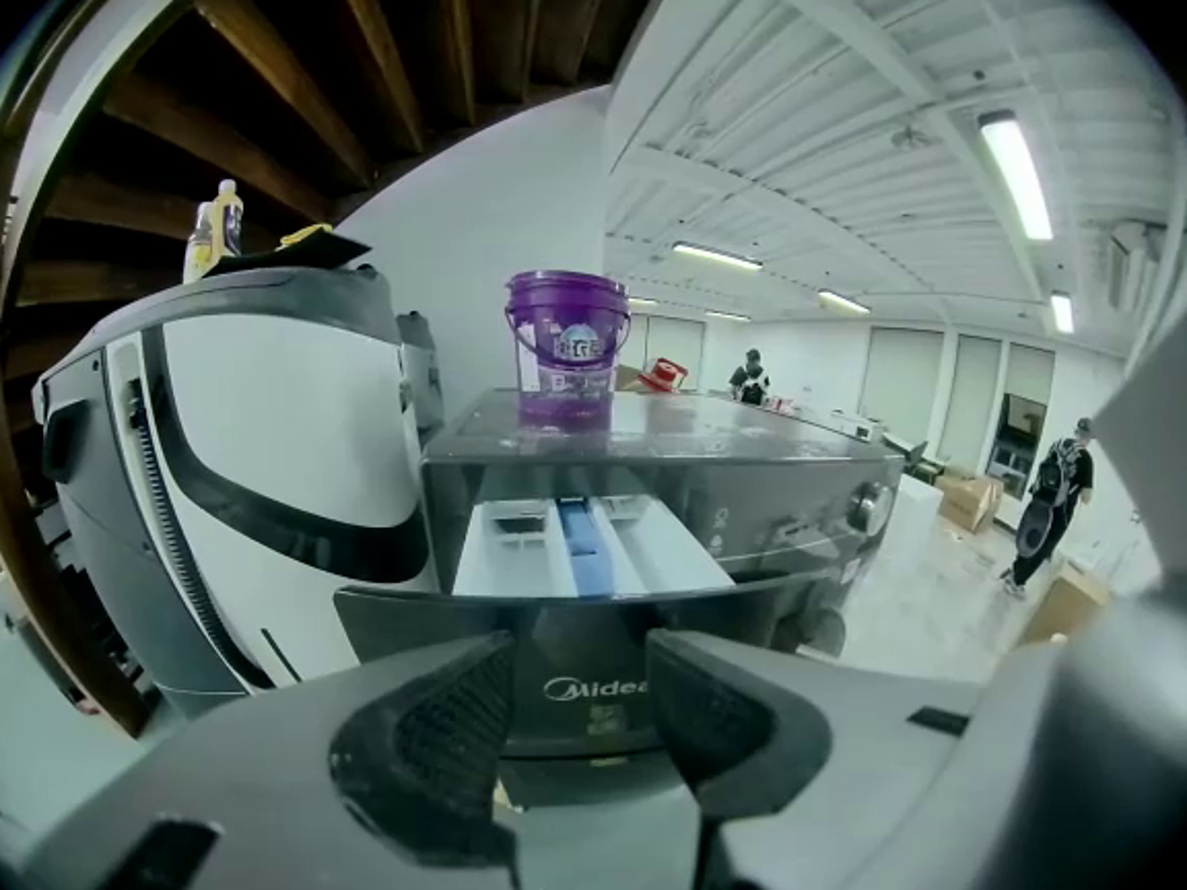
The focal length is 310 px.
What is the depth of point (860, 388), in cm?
422.2
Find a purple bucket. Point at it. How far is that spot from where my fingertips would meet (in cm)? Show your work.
Where the fingertips would meet: at (598, 619), depth ≈ 11.0 cm
Purple bucket: at (569, 322), depth ≈ 35.5 cm
Forward = object depth - fingertip depth = 35.5 - 11.0 = 24.5 cm
Right of the fingertips ≈ -1.7 cm
Down from the fingertips ≈ -24.3 cm
Total distance = √(forward² + right² + down²) = √(24.5² + (-1.7)² + (-24.3)²) = 34.5 cm
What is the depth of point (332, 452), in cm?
34.2
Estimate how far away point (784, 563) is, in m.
0.293
